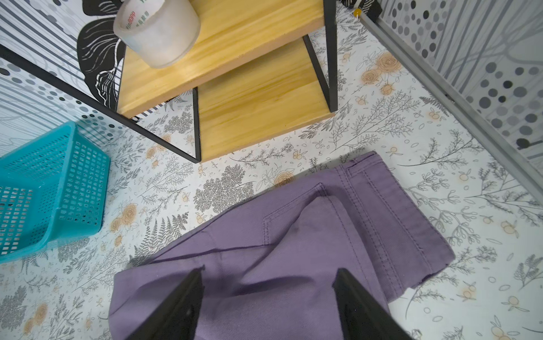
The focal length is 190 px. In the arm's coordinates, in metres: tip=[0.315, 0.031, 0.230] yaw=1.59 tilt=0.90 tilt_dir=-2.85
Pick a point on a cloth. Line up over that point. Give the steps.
Cloth: at (342, 217)
Where the gripper would land: (317, 262)
Error right in the image ≈ 0.042 m
Error up in the image ≈ 0.052 m
Image right, in the arm's axes = (cos(yaw), sin(yaw)) = (cos(1.59), sin(1.59)) = (-0.019, 1.000)
Image up, in the arm's axes = (-sin(yaw), cos(yaw)) = (-1.000, -0.019)
Move = error right × image right + error up × image up = 0.042 × (-0.019, 1.000) + 0.052 × (-1.000, -0.019) = (-0.053, 0.041) m
Target = tip + move = (0.315, 0.031) + (-0.053, 0.041) = (0.262, 0.072) m
Distance to move = √((-0.053)² + 0.041²) = 0.067 m
Already lined up (within 0.02 m)? 0.067 ≥ 0.02, so no
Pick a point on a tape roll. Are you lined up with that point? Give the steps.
Tape roll: at (157, 26)
Where the gripper would land: (317, 262)
Error right in the image ≈ -0.133 m
Error up in the image ≈ 0.232 m
Image right, in the arm's axes = (cos(yaw), sin(yaw)) = (cos(1.59), sin(1.59)) = (-0.019, 1.000)
Image up, in the arm's axes = (-sin(yaw), cos(yaw)) = (-1.000, -0.019)
Move = error right × image right + error up × image up = -0.133 × (-0.019, 1.000) + 0.232 × (-1.000, -0.019) = (-0.229, -0.137) m
Target = tip + move = (0.315, 0.031) + (-0.229, -0.137) = (0.086, -0.106) m
Distance to move = √((-0.229)² + (-0.137)²) = 0.267 m
Lined up (within 0.02 m)? 0.267 ≥ 0.02, so no
